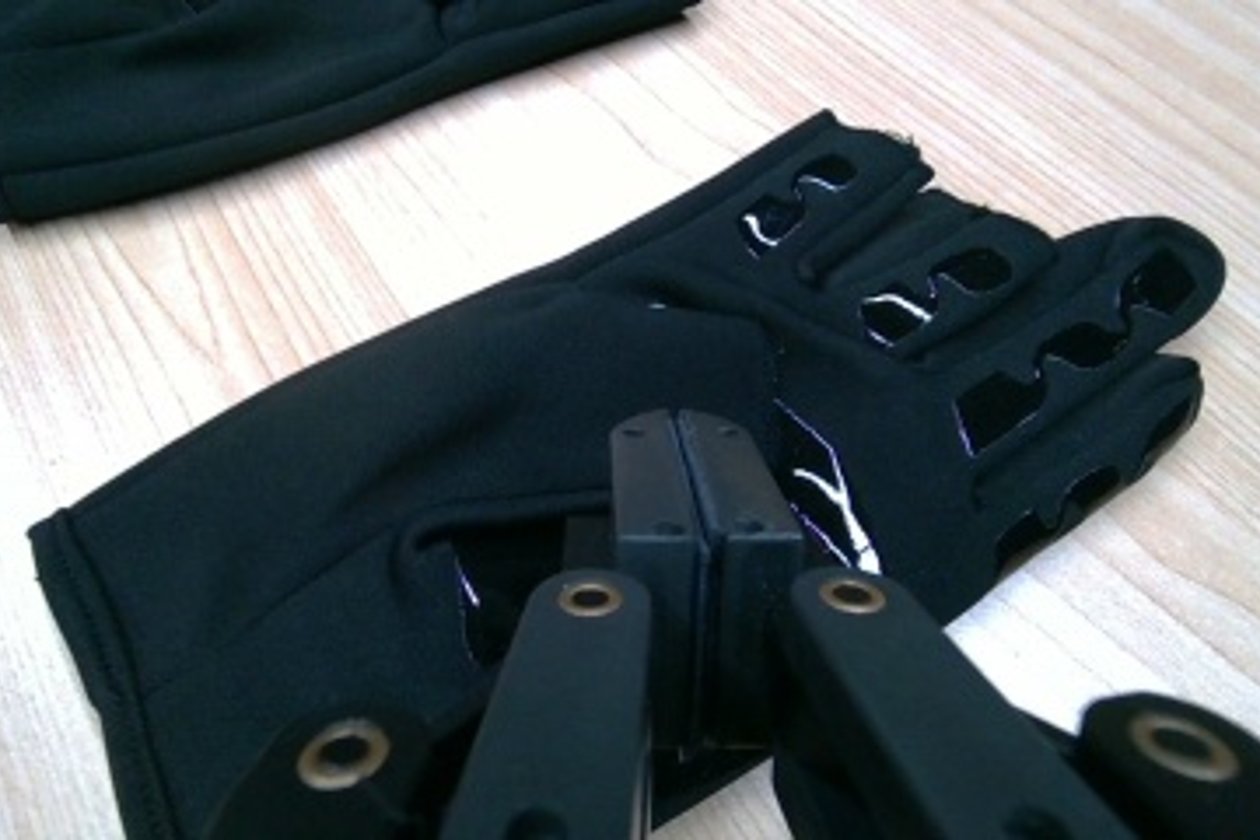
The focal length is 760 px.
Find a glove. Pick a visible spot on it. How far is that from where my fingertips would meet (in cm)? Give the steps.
Where the fingertips would meet: pixel (667, 464), depth ~ 11.2 cm
Glove: pixel (285, 575), depth ~ 11.5 cm
Forward = object depth - fingertip depth = 11.5 - 11.2 = 0.3 cm
Right of the fingertips ~ -5.8 cm
Down from the fingertips ~ 1.7 cm
Total distance = sqrt(forward**2 + right**2 + down**2) = sqrt(0.3**2 + (-5.8)**2 + 1.7**2) = 6.1 cm
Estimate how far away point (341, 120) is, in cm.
18.2
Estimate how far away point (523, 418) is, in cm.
12.7
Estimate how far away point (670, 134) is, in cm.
18.6
